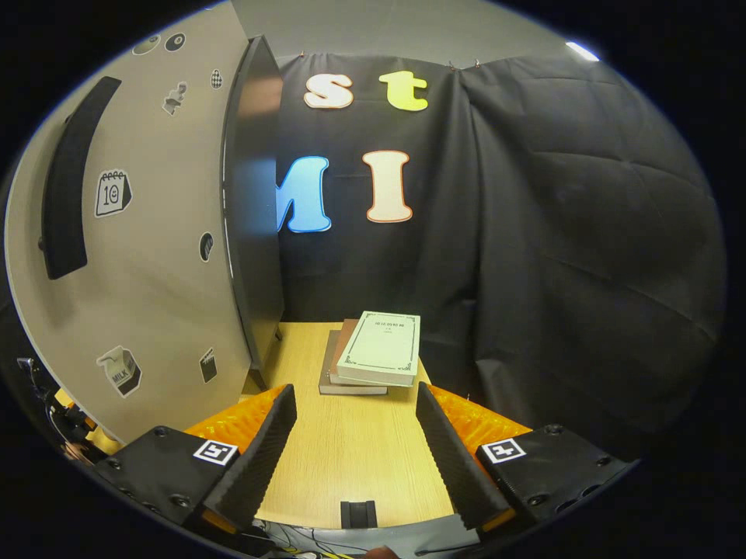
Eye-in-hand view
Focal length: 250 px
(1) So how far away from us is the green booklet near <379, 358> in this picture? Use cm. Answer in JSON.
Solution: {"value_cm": 50.4}
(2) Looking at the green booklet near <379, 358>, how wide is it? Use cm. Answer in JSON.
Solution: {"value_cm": 16.3}
